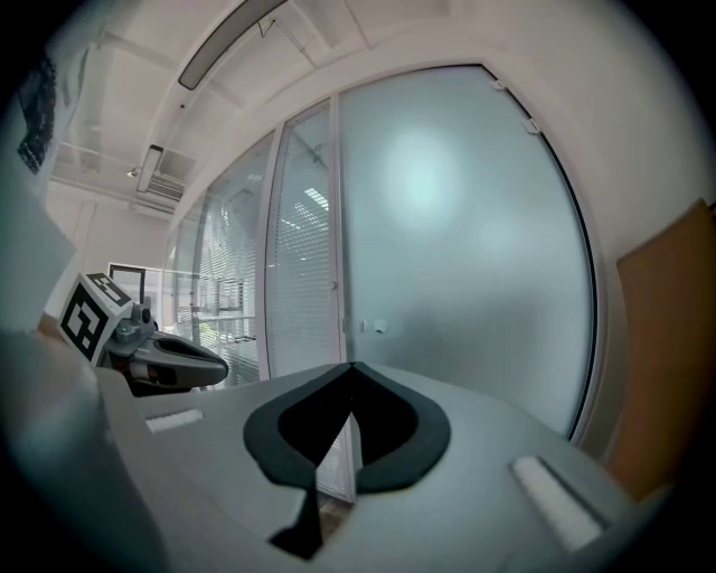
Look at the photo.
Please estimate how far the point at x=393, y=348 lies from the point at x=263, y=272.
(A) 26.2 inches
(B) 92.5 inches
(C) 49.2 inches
(A) 26.2 inches

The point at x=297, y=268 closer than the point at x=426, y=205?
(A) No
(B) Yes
(A) No

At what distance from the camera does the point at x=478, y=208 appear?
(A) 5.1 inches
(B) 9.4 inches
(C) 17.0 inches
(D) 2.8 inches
(C) 17.0 inches

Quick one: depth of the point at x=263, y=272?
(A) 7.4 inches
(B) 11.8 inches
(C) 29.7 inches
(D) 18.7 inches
(C) 29.7 inches

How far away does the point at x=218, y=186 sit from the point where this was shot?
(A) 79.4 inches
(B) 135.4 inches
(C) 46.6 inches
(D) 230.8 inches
(C) 46.6 inches

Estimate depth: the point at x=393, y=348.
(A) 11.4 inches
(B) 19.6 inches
(B) 19.6 inches

